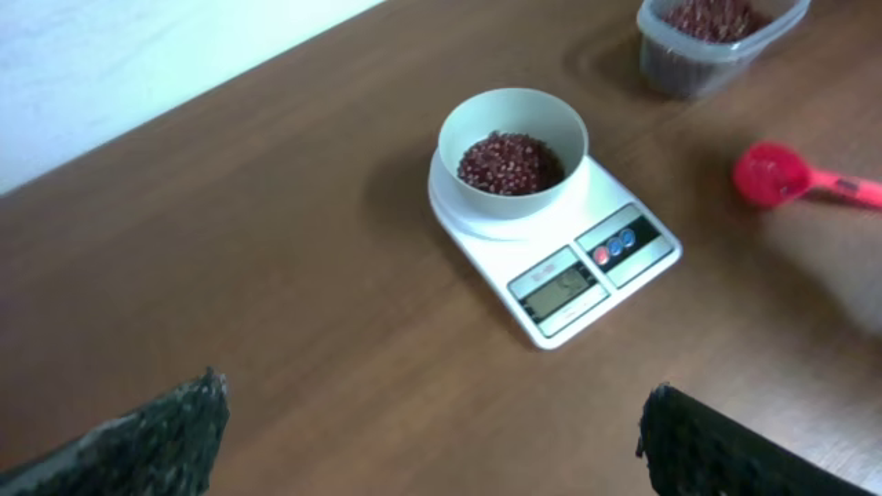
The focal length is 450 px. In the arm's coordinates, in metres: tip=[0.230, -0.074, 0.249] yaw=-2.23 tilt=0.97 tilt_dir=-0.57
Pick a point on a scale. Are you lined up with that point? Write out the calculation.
Scale: pixel (565, 259)
Where the gripper would land if lowered vertically: (484, 471)
Offset right in the picture: about 0.076 m
Offset up in the picture: about 0.160 m
Picture right, in the arm's axes = (cos(yaw), sin(yaw)) = (cos(-2.23), sin(-2.23)) = (-0.612, -0.790)
Picture up, in the arm's axes = (-sin(yaw), cos(yaw)) = (0.790, -0.612)
Move = offset right * picture right + offset up * picture up = 0.076 * (-0.612, -0.790) + 0.160 * (0.790, -0.612) = (0.080, -0.158) m
Target = tip + move = (0.230, -0.074) + (0.080, -0.158) = (0.310, -0.232) m
Distance to move = sqrt(0.080^2 + (-0.158)^2) = 0.177 m
Lined up (within 0.02 m)? 0.177 >= 0.02, so no
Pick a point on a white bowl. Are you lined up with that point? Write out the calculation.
White bowl: pixel (521, 110)
Where the gripper would land if lowered vertically: (484, 471)
Offset right in the picture: about 0.048 m
Offset up in the picture: about 0.289 m
Picture right, in the arm's axes = (cos(yaw), sin(yaw)) = (cos(-2.23), sin(-2.23)) = (-0.612, -0.790)
Picture up, in the arm's axes = (-sin(yaw), cos(yaw)) = (0.790, -0.612)
Move = offset right * picture right + offset up * picture up = 0.048 * (-0.612, -0.790) + 0.289 * (0.790, -0.612) = (0.199, -0.215) m
Target = tip + move = (0.230, -0.074) + (0.199, -0.215) = (0.429, -0.289) m
Distance to move = sqrt(0.199^2 + (-0.215)^2) = 0.293 m
Lined up (within 0.02 m)? 0.293 >= 0.02, so no
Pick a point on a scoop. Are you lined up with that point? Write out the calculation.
Scoop: pixel (776, 177)
Where the gripper would land if lowered vertically: (484, 471)
Offset right in the picture: about 0.271 m
Offset up in the picture: about 0.234 m
Picture right, in the arm's axes = (cos(yaw), sin(yaw)) = (cos(-2.23), sin(-2.23)) = (-0.612, -0.790)
Picture up, in the arm's axes = (-sin(yaw), cos(yaw)) = (0.790, -0.612)
Move = offset right * picture right + offset up * picture up = 0.271 * (-0.612, -0.790) + 0.234 * (0.790, -0.612) = (0.019, -0.357) m
Target = tip + move = (0.230, -0.074) + (0.019, -0.357) = (0.249, -0.431) m
Distance to move = sqrt(0.019^2 + (-0.357)^2) = 0.358 m
Lined up (within 0.02 m)? 0.358 >= 0.02, so no
